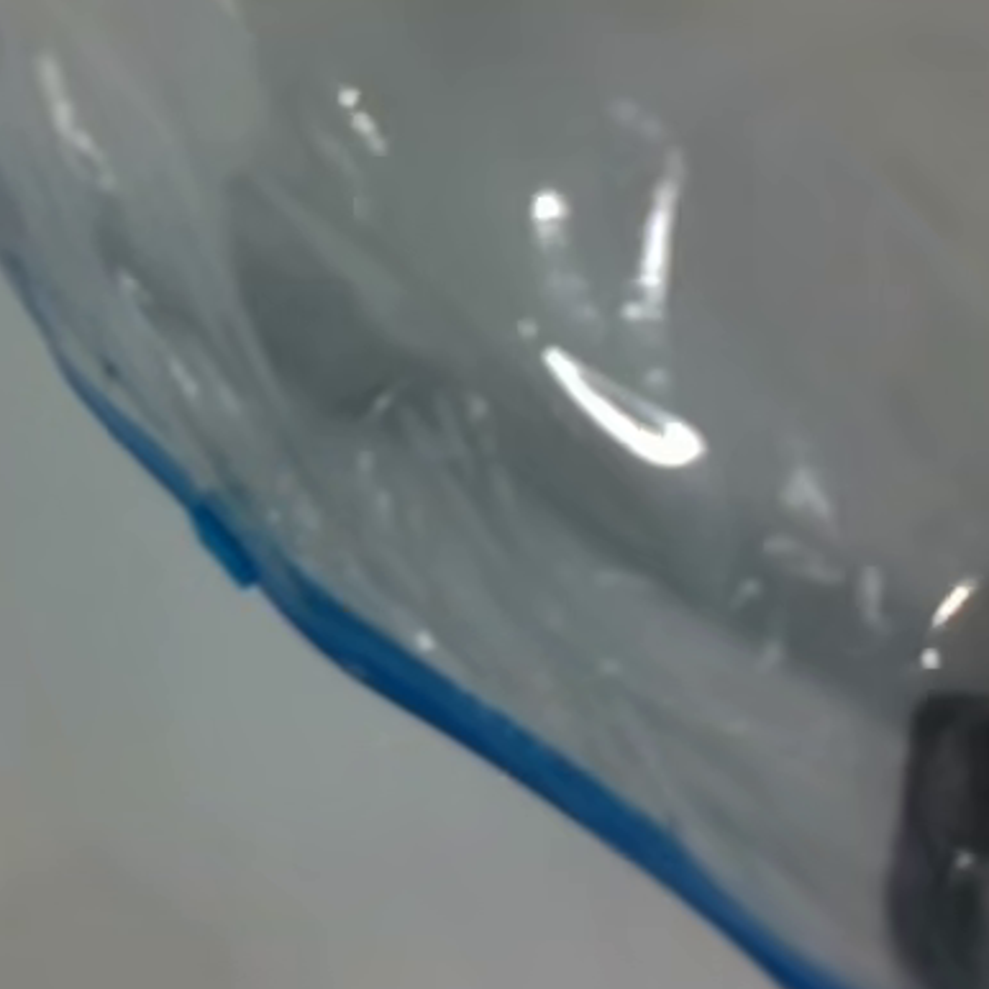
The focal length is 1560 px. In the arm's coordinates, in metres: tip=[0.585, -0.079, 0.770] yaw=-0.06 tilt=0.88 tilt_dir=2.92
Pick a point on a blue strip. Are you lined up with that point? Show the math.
Blue strip: pixel (777, 959)
Spot straight below the gripper: (788, 615)
Error right in the image ≈ 0.001 m
Error up in the image ≈ -0.040 m
Image right, in the arm's axes = (cos(yaw), sin(yaw)) = (cos(-0.06), sin(-0.06)) = (0.998, -0.060)
Image up, in the arm's axes = (-sin(yaw), cos(yaw)) = (0.060, 0.998)
Move = error right × image right + error up × image up = 0.001 × (0.998, -0.060) + (-0.040) × (0.060, 0.998) = (-0.001, -0.040) m
Goal = tip + move = (0.585, -0.079) + (-0.001, -0.040) = (0.584, -0.119) m
Length of the move = √((-0.001)² + (-0.040)²) = 0.040 m
Lined up (within 0.02 m)? 0.040 ≥ 0.02, so no
